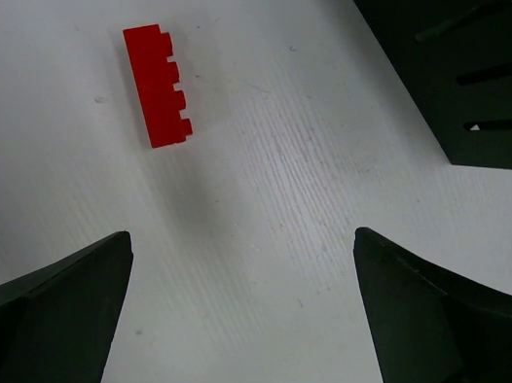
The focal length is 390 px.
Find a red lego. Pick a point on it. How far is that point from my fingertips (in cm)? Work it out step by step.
Where the fingertips would meet: pixel (242, 239), depth ~ 14.9 cm
Red lego: pixel (149, 46), depth ~ 20.2 cm
Forward = object depth - fingertip depth = 20.2 - 14.9 = 5.3 cm
Right of the fingertips ~ -5.1 cm
Down from the fingertips ~ -9.5 cm
Straight-line distance = sqrt(forward**2 + right**2 + down**2) = sqrt(5.3**2 + (-5.1)**2 + (-9.5)**2) = 12.0 cm
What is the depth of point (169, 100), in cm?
20.7
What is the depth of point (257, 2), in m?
0.24
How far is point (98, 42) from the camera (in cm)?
22.6
